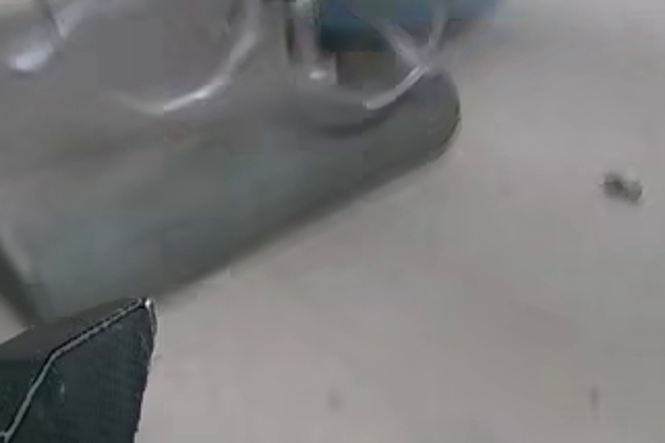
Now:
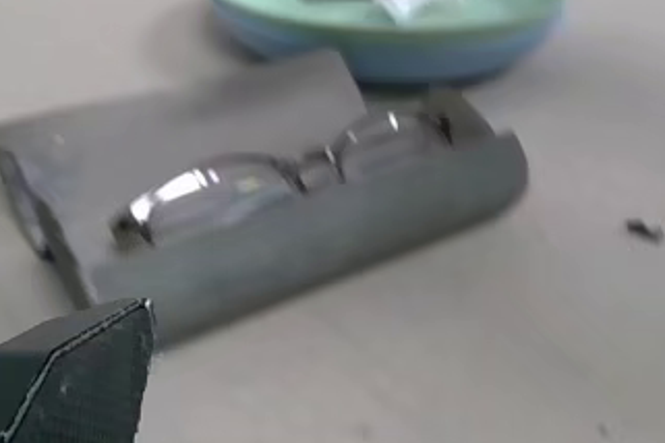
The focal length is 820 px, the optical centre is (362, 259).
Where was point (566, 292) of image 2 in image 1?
[544, 254]
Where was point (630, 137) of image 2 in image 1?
[599, 93]
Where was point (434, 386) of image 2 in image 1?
[409, 355]
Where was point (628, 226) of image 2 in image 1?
[605, 183]
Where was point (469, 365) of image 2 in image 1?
[446, 332]
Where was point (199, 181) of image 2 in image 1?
moved
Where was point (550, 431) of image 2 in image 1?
[536, 402]
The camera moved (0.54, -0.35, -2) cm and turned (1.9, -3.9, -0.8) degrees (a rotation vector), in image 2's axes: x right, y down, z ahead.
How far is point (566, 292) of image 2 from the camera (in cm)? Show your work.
In image 1: (544, 254)
Lens distortion: small
Without the rotation = (544, 254) rotated by (-1.9, 3.9, 0.8) degrees = (604, 284)
Disparity in x = 604 - 566 = 38 px
Pixels from centre = 604 - 362 = 242 px
Depth = (focal length · move right - pixels from centre · move ahead) / disparity = (820 · 0.54 - 242 · (-2)) / 38 = (442.8 - (-484)) / 38 = 926.8 / 38 = 24.4 cm
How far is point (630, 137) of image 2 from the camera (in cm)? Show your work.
In image 1: (599, 93)
Lens distortion: small
Without the rotation = (599, 93) rotated by (-1.9, 3.9, 0.8) degrees = (661, 122)
Disparity in x = 661 - 630 = 31 px
Pixels from centre = 661 - 362 = 299 px
Depth = (focal length · move right - pixels from centre · move ahead) / disparity = (820 · 0.54 - 299 · (-2)) / 31 = (442.8 - (-598)) / 31 = 1040.8 / 31 = 33.6 cm
